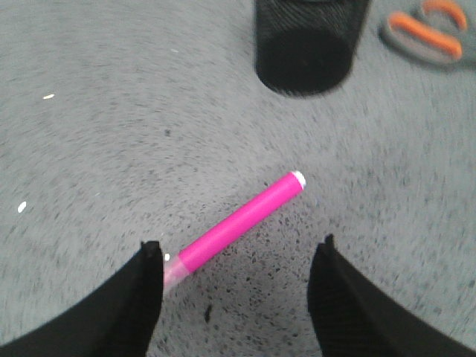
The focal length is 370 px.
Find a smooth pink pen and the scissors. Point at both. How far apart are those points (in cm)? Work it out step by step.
Smooth pink pen: at (290, 185), depth ≈ 24.4 cm
Scissors: at (442, 40), depth ≈ 29.6 cm
Difference across the image ≈ 17.1 cm
Depth difference = 29.6 - 24.4 = 5.2 cm
Straight-line distance = sqrt(difference across the image^2 + depth difference^2) = sqrt(17.1^2 + 5.2^2) = 17.9 cm
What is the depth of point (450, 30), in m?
0.310
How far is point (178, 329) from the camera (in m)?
0.222
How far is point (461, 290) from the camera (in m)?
0.215
